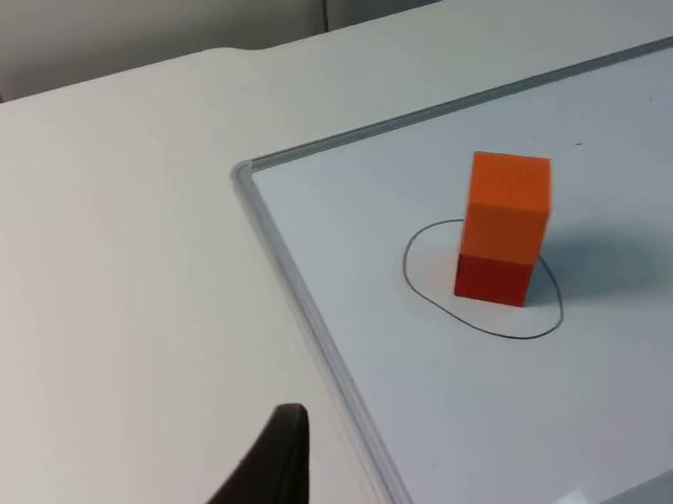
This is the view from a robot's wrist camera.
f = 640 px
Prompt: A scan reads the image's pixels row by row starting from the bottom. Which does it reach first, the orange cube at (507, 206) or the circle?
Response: the circle

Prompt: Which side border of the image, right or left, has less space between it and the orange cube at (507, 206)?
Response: right

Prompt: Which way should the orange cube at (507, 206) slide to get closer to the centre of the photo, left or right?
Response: left

